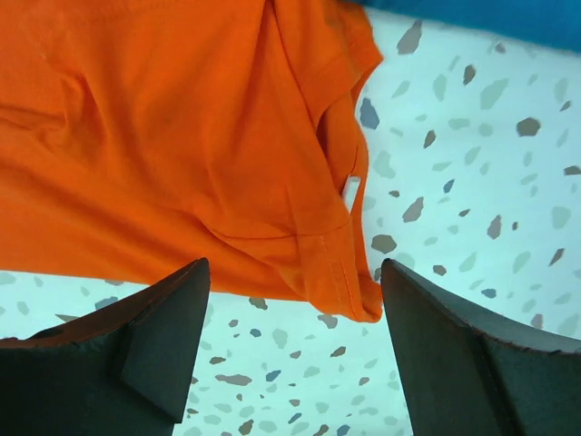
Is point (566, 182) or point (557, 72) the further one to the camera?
point (566, 182)

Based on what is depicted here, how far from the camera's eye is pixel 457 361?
0.079 meters

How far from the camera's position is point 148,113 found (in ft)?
0.717

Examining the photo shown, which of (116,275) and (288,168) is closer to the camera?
(288,168)

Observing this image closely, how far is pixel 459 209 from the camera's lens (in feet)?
0.914

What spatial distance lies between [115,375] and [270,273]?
0.643ft

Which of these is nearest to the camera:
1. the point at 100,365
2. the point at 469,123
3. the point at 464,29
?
the point at 100,365

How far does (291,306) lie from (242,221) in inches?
3.50

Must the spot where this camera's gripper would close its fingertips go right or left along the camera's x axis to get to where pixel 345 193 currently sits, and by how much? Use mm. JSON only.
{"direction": "right", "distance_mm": 31}

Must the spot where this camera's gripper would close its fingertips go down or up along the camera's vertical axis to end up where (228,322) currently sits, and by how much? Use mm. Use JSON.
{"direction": "down", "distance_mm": 61}

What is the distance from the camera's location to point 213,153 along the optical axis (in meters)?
0.229

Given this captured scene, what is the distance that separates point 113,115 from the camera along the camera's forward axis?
211 millimetres

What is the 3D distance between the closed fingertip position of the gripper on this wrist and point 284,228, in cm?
9.7

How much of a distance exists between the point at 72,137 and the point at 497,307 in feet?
1.184

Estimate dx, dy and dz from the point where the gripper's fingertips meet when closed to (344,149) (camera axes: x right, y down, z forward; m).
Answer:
(0.030, -0.063, 0.068)

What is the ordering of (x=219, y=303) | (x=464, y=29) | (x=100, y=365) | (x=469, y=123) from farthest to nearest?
1. (x=219, y=303)
2. (x=469, y=123)
3. (x=464, y=29)
4. (x=100, y=365)

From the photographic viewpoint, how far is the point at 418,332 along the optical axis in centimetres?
10.3

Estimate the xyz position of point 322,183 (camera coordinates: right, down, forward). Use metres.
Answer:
(0.016, -0.026, 0.226)

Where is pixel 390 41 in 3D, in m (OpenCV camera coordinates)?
(0.060, -0.117, 0.228)

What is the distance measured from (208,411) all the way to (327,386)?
11.0cm

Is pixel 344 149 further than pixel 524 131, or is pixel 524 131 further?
pixel 524 131

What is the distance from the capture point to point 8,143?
217mm

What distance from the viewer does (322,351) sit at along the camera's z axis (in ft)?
1.022

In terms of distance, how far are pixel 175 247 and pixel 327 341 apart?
15.1 cm

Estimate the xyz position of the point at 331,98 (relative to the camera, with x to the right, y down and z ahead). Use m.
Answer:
(0.019, -0.071, 0.202)

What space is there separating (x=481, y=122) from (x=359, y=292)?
0.151 metres

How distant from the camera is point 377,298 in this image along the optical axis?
0.267 meters
